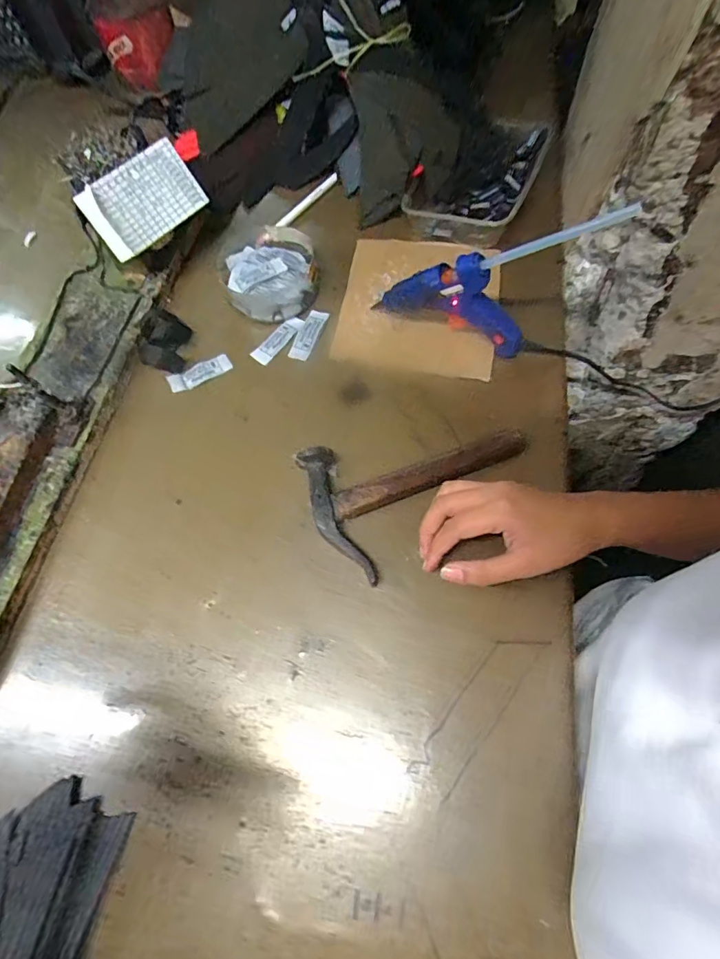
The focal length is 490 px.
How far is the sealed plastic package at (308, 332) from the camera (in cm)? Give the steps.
Edge pixels: (320, 311), (296, 360)
Physical size ~ 5.4 cm
Apparent size = sqrt((320 - 296)**2 + (360 - 311)**2) = 55 px
Distance = focal length * physical size / apparent size = 490 * 5.4 / 55 = 48.1 cm
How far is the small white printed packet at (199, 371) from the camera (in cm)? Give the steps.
Edge pixels: (169, 386), (230, 360)
Physical size ~ 6.5 cm
Apparent size = sqrt((230 - 169)**2 + (386 - 360)**2) = 66 px
Distance = focal length * physical size / apparent size = 490 * 6.5 / 66 = 48.3 cm
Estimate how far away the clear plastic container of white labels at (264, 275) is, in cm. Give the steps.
Edge pixels: (269, 226), (269, 324)
Physical size ~ 10.1 cm
Apparent size = 324 - 226 = 98 px
Distance = focal length * physical size / apparent size = 490 * 10.1 / 98 = 50.5 cm
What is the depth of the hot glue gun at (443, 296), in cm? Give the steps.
Edge pixels: (384, 293), (523, 348)
Physical size ~ 13.3 cm
Apparent size = sqrt((523 - 384)**2 + (348 - 293)**2) = 149 px
Distance = focal length * physical size / apparent size = 490 * 13.3 / 149 = 43.7 cm
